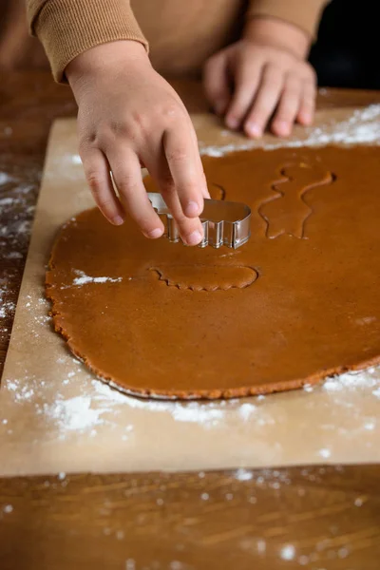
Measured from the camera, the closer of the spot at column 370, row 327 and the spot at column 188, row 47 is the spot at column 370, row 327.
The distance from the camera to the metal cookie cutter near column 212, row 221 is 58.3 cm.
The estimated depth of the spot at column 199, row 343 from the camera is 54.5 cm.
The picture puts the spot at column 106, row 97 at a depth of 57.6 cm.
